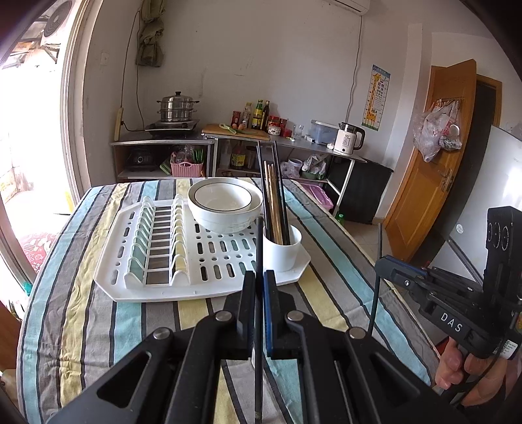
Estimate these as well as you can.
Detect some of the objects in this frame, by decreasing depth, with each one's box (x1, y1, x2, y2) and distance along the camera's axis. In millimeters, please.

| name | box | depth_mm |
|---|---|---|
| pink plastic basket | [301, 184, 334, 210] | 1637 |
| glass bottle | [252, 99, 263, 129] | 1470 |
| glass bottle | [260, 101, 270, 132] | 1429 |
| white electric kettle | [334, 123, 365, 155] | 1239 |
| pink plastic basket | [171, 159, 204, 178] | 1221 |
| wooden cutting board | [202, 124, 270, 141] | 1180 |
| white bowl | [194, 183, 253, 212] | 435 |
| white bowl | [188, 177, 263, 234] | 354 |
| white dish rack | [94, 194, 310, 302] | 336 |

